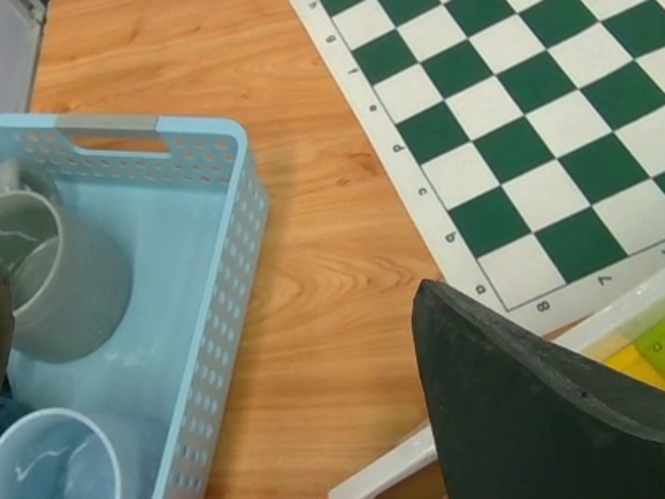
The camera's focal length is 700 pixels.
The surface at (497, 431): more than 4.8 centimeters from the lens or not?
yes

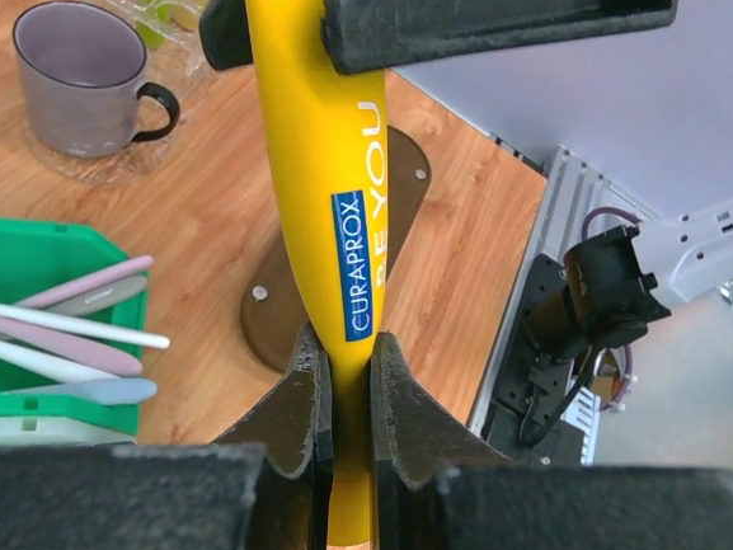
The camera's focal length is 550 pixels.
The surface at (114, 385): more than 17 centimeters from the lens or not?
yes

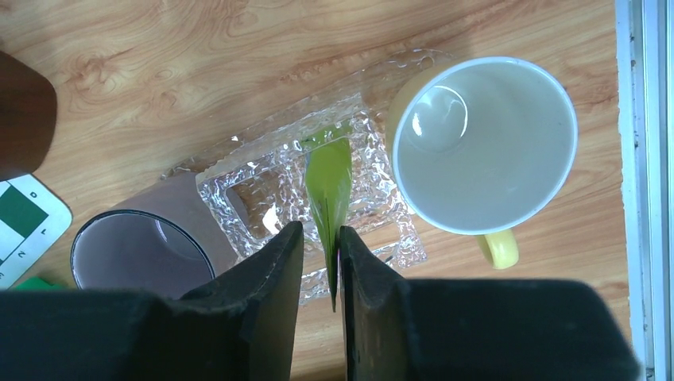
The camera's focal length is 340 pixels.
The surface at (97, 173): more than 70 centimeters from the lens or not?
no

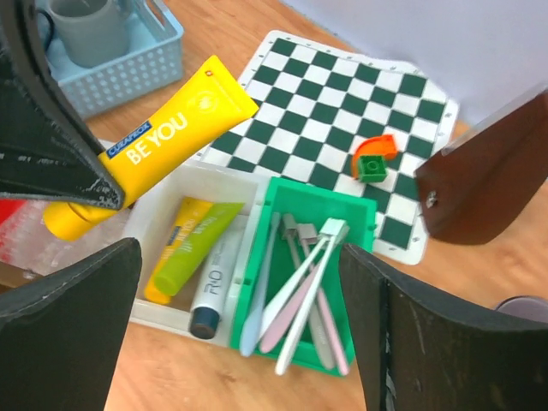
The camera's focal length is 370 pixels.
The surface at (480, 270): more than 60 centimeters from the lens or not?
no

